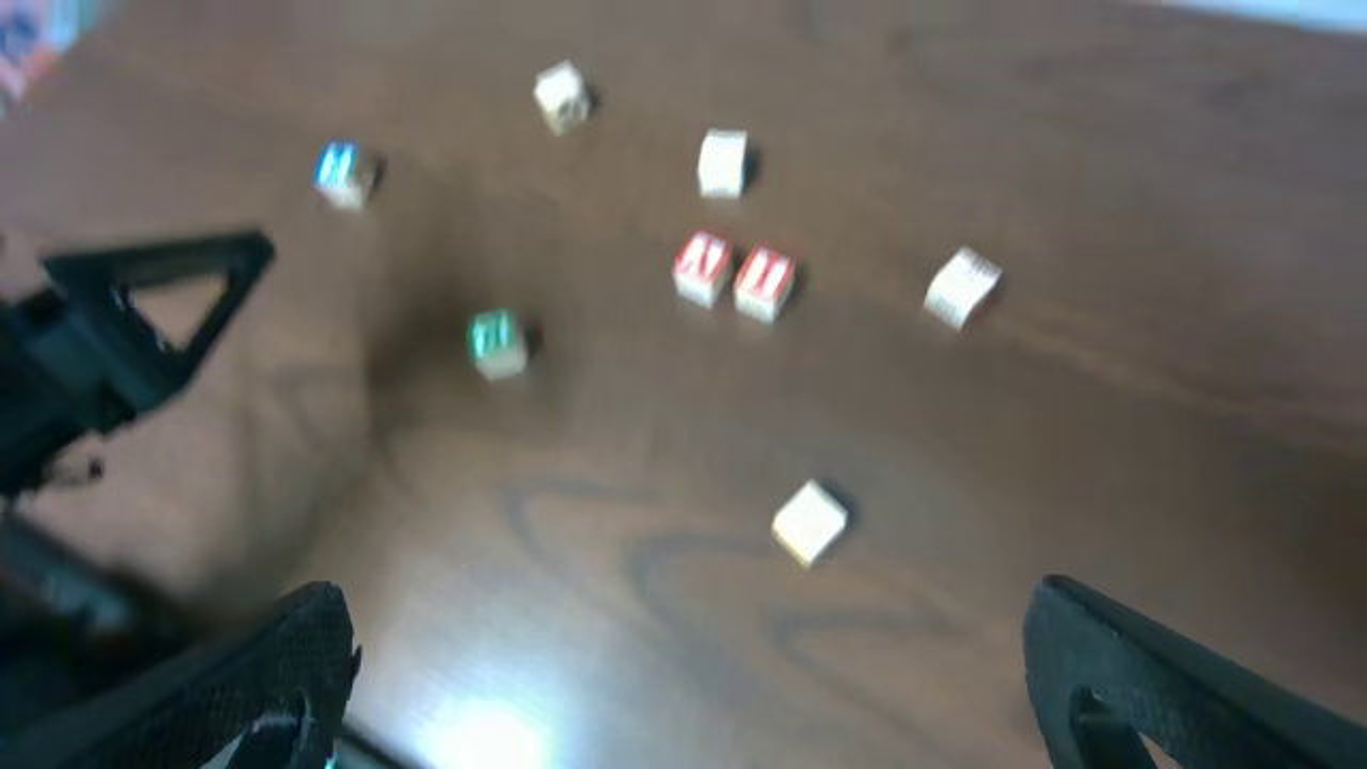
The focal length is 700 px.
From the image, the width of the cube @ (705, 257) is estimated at 4 centimeters.
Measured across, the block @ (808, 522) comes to 4 centimeters.
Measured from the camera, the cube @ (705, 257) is 48 centimeters away.
